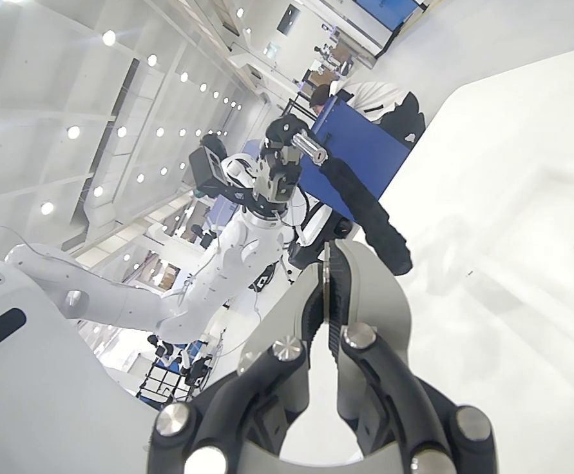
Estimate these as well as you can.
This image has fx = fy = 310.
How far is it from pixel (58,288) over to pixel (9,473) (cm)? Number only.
34.9
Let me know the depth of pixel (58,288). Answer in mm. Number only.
592
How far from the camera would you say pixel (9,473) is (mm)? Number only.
307
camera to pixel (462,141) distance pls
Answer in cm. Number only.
61.1
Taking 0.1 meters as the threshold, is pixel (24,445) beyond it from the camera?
Yep.
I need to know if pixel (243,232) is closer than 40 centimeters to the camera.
Nope.
